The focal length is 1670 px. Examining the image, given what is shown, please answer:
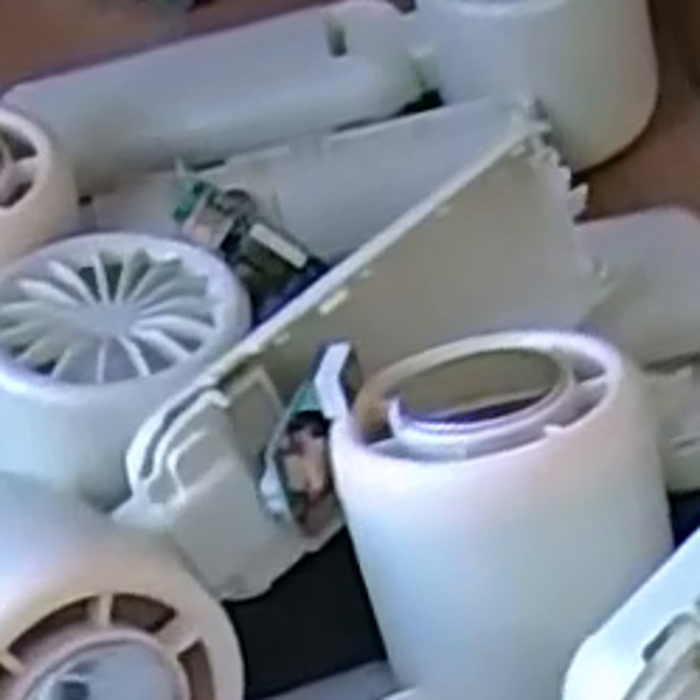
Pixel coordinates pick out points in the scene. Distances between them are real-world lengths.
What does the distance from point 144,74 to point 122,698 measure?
18.5 cm

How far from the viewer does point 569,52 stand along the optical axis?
396 millimetres

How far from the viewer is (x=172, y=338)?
31.9 centimetres

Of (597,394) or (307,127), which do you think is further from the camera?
(307,127)

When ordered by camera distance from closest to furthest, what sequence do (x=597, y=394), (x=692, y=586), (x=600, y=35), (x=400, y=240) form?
(x=692, y=586) → (x=597, y=394) → (x=400, y=240) → (x=600, y=35)

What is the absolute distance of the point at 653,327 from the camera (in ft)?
1.17

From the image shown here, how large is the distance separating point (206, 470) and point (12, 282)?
0.06 metres

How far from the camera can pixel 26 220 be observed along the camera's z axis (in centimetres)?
34.5

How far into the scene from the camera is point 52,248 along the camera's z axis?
1.105 ft

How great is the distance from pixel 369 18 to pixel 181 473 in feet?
0.55

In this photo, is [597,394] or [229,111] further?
[229,111]

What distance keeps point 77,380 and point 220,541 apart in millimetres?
41

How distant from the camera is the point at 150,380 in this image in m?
0.31

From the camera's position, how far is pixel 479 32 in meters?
0.39

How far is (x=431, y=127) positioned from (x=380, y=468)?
0.14 m

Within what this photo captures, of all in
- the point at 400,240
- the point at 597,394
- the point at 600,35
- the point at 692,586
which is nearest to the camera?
the point at 692,586

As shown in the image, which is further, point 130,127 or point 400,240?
point 130,127

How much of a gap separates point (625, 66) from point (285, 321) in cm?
14.3

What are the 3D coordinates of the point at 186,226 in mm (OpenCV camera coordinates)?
(-33, -25, 342)

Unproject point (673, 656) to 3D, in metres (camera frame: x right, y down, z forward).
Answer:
(0.048, 0.045, 0.247)

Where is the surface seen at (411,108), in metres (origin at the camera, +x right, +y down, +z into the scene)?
(0.015, -0.059, 0.403)

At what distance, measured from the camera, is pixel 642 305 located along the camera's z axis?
0.35 metres

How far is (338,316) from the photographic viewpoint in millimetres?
309
